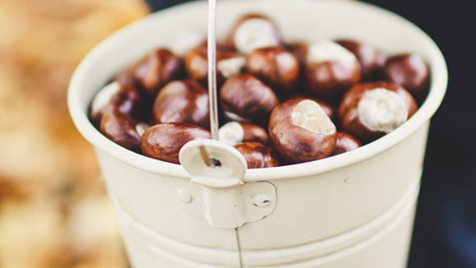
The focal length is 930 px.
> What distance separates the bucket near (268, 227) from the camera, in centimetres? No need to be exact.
About 38 centimetres.
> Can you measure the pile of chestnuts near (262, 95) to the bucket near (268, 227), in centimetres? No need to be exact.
About 7 centimetres.
